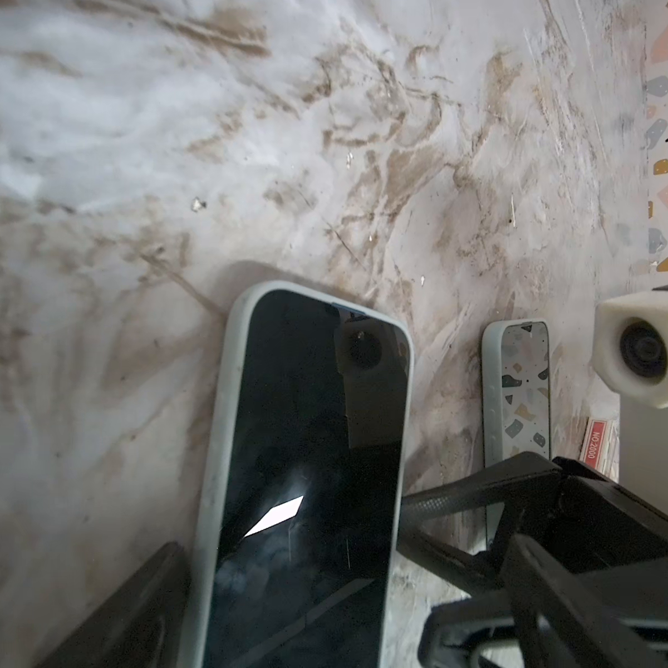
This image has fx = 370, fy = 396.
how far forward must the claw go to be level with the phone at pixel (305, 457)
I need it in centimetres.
2.3 centimetres.
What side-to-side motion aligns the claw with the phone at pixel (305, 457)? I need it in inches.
0.5 inches left.
